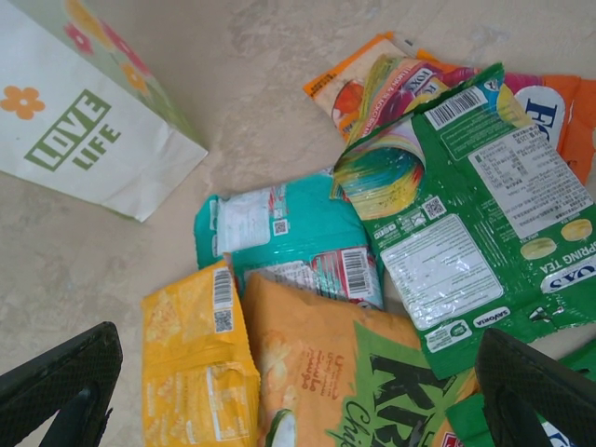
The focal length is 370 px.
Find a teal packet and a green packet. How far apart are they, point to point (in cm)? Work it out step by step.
Teal packet: pixel (286, 233), depth ≈ 29.0 cm
Green packet: pixel (477, 216), depth ≈ 22.6 cm
Difference in the image plane ≈ 12.1 cm
Depth difference = 29.0 - 22.6 = 6.4 cm
Total distance = √(difference in the image plane² + depth difference²) = √(12.1² + 6.4²) = 13.7 cm
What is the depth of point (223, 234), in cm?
31.6
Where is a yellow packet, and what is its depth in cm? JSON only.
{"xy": [199, 372], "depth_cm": 26.4}
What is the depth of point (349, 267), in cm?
27.1
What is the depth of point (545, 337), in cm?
23.0
